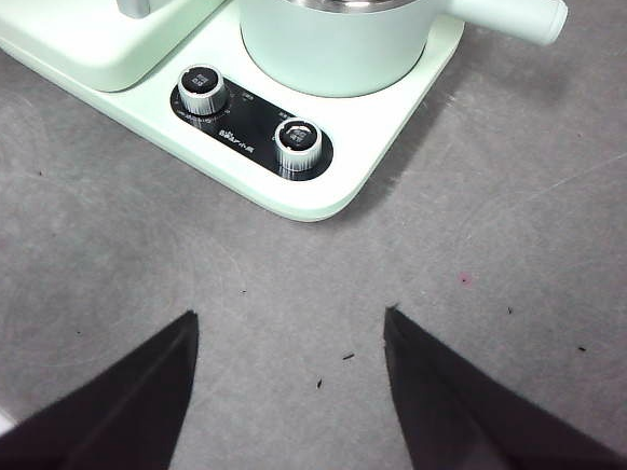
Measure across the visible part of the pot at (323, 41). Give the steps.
True span ~ 22.4 cm
Edges: (241, 24), (563, 24)
Span in the image = 563 - 241 = 322 px
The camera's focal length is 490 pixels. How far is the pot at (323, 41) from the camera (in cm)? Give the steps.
Distance from the camera = focal length * true span / span in the image = 490 * 22.4 / 322 = 34.1 cm
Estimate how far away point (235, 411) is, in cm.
31.9
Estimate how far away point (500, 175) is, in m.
0.407
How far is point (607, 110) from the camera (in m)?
0.439
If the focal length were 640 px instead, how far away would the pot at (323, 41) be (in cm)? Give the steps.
Distance from the camera = focal length * true span / span in the image = 640 * 22.4 / 322 = 44.5 cm
